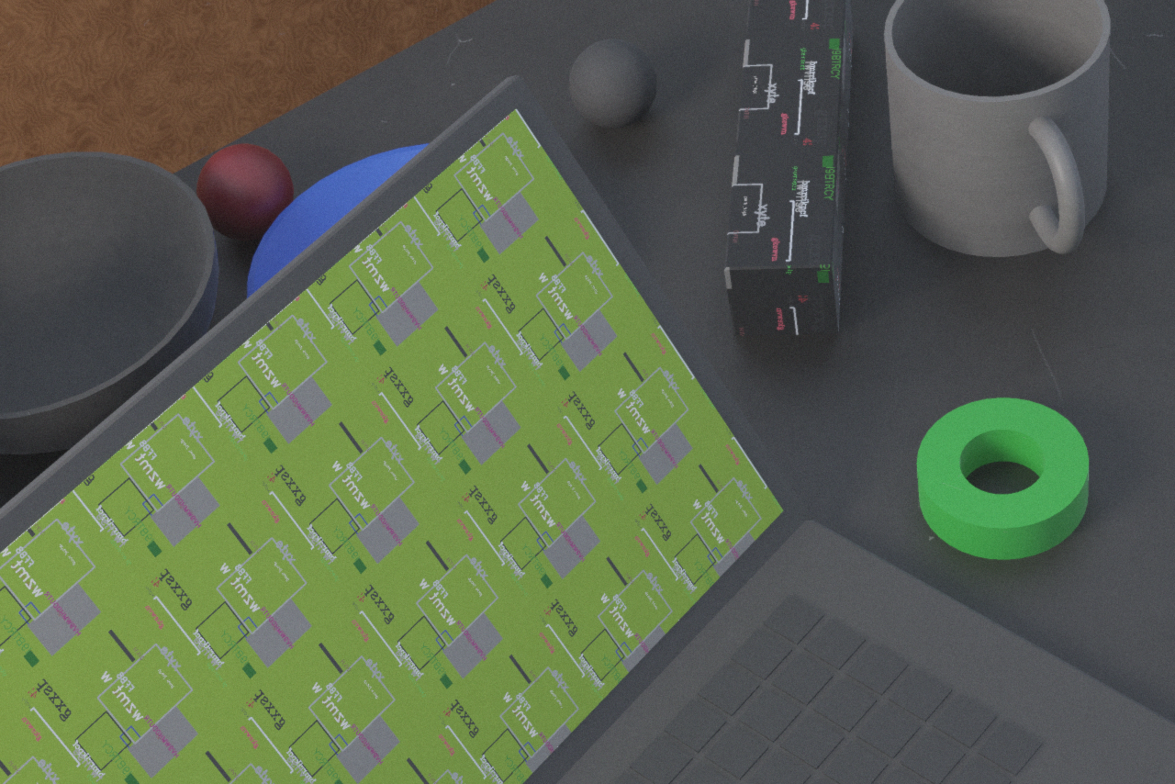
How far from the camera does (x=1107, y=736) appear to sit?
82.8 cm

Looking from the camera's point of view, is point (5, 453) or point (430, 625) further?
point (5, 453)

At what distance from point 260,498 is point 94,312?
0.295 meters

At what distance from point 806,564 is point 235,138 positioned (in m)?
0.704

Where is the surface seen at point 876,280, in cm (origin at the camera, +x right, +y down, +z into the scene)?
(12.1, -4.7, 100.4)

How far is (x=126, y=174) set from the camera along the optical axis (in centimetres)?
104.0

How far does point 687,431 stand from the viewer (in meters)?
0.881

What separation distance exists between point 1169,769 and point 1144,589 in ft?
0.282

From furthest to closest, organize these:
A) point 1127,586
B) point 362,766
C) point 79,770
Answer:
point 1127,586, point 362,766, point 79,770

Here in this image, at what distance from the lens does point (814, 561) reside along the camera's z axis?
89.7 cm

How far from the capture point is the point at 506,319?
84.0 cm

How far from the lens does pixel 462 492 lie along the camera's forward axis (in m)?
0.829

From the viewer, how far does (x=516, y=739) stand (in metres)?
0.839

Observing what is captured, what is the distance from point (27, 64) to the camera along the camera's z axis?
54.13 inches

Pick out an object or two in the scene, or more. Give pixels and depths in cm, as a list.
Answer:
- ball (244, 190): 104.5 cm

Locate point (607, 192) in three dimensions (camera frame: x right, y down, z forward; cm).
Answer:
(0.9, -8.9, 106.4)

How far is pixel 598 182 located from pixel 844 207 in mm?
113
